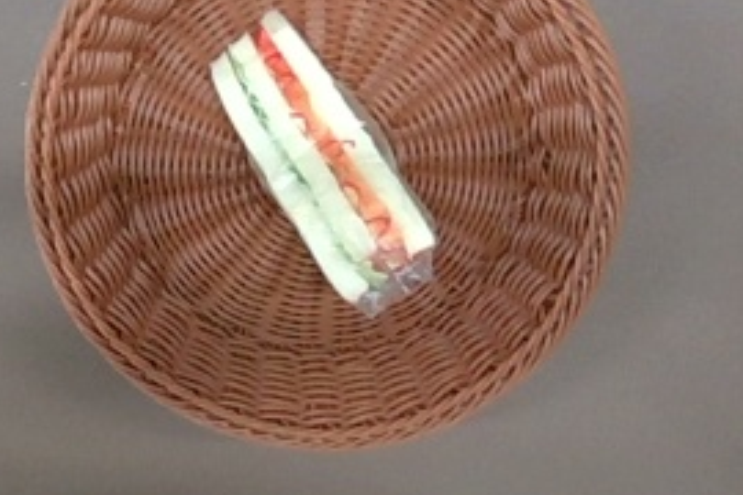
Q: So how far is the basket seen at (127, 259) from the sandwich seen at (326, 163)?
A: 14.3 cm
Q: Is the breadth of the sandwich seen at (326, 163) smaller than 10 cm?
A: yes
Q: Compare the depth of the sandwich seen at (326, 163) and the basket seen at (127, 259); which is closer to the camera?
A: the sandwich
